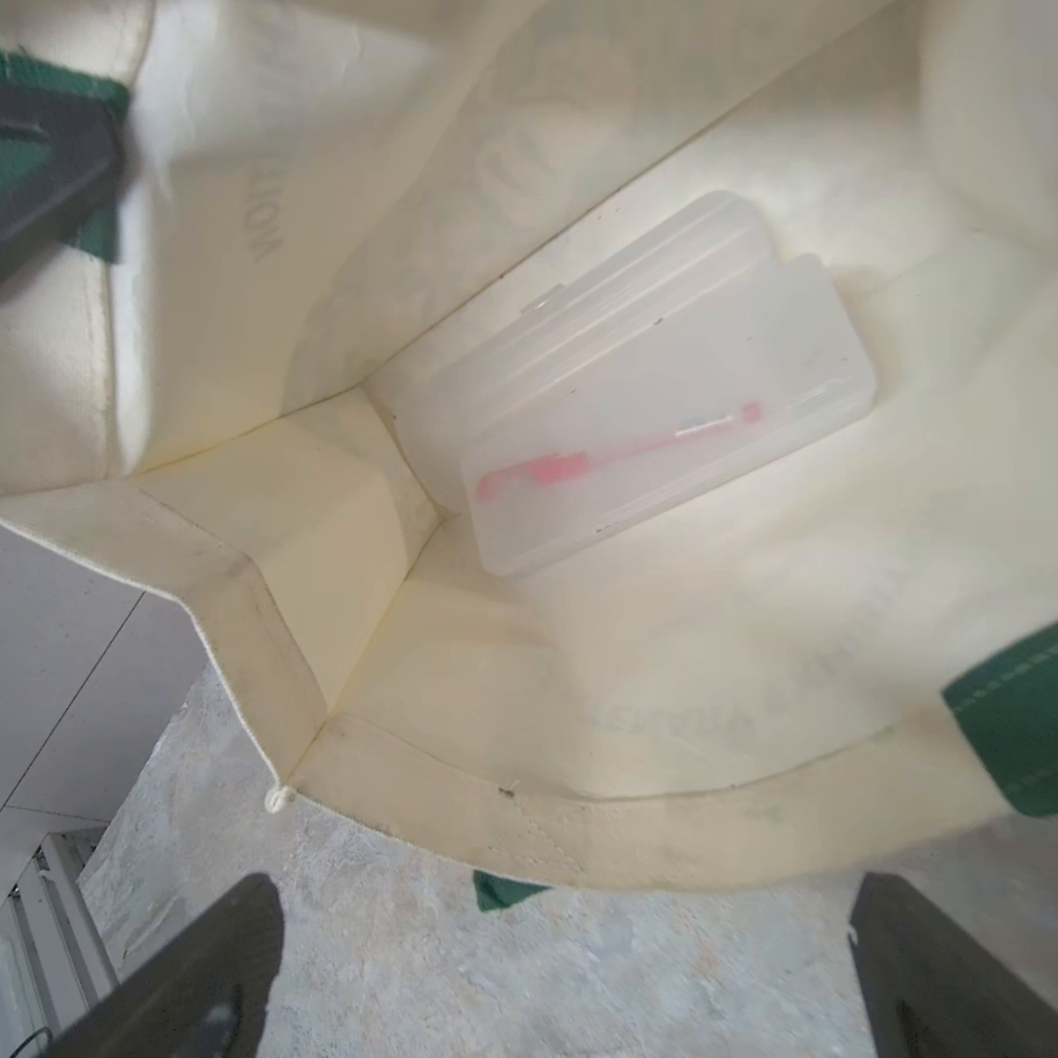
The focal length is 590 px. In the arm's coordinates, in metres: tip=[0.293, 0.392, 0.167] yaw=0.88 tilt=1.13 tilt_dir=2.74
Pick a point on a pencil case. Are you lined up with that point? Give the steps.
Pencil case: at (635, 386)
Where the gripper would land if lowered vertically: (800, 939)
Error right in the picture ≈ -0.020 m
Error up in the picture ≈ 0.208 m
Picture right, in the arm's axes = (cos(yaw), sin(yaw)) = (cos(0.88), sin(0.88)) = (0.637, 0.771)
Picture up, in the arm's axes = (-sin(yaw), cos(yaw)) = (-0.771, 0.637)
Move = error right * picture right + error up * picture up = -0.020 * (0.637, 0.771) + 0.208 * (-0.771, 0.637) = (-0.173, 0.117) m
New position = tip + move = (0.293, 0.392) + (-0.173, 0.117) = (0.120, 0.509) m
Length of the move = sqrt((-0.173)^2 + 0.117^2) = 0.209 m
Lined up (within 0.02 m)? 0.209 >= 0.02, so no
